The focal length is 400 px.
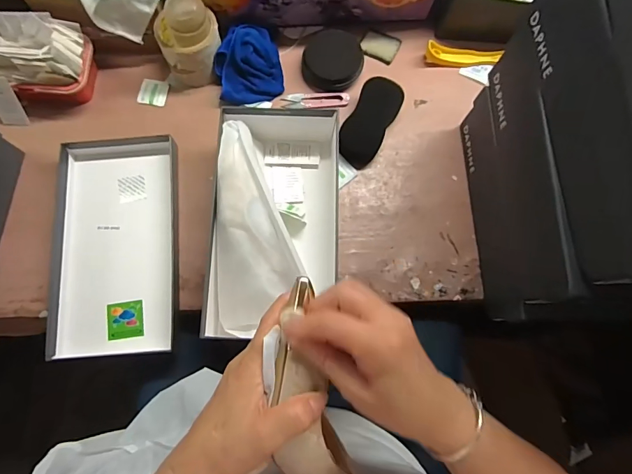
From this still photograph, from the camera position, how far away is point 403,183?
599 millimetres

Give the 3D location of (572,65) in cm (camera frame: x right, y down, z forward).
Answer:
(23.1, -15.6, 37.8)

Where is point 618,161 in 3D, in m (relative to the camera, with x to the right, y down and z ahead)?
(0.233, -0.059, 0.330)

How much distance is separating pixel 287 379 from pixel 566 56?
38.2 cm

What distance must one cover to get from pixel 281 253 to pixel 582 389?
3.244ft

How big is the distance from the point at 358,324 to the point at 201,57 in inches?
18.63

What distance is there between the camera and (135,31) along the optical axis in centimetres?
55.4

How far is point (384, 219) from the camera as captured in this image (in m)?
0.585

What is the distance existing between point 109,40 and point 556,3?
0.586 metres

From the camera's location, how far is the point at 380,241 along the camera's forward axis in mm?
577

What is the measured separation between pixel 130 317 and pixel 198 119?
322 millimetres

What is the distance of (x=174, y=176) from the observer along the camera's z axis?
0.557m

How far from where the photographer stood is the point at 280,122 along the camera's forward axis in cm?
59.7

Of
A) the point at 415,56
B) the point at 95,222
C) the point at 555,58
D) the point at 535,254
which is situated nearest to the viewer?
the point at 555,58

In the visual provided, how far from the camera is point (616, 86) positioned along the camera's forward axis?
1.078 ft

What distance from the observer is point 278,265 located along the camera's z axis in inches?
19.13

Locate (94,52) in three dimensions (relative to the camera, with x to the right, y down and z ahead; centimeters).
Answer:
(-34.3, -28.5, 58.1)

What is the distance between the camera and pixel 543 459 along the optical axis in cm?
32.9

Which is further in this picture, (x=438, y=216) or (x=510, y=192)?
(x=438, y=216)

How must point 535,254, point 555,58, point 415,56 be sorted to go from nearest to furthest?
point 555,58 < point 535,254 < point 415,56

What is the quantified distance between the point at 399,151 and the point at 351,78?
131 millimetres

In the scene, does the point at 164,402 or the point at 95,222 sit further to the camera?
the point at 95,222
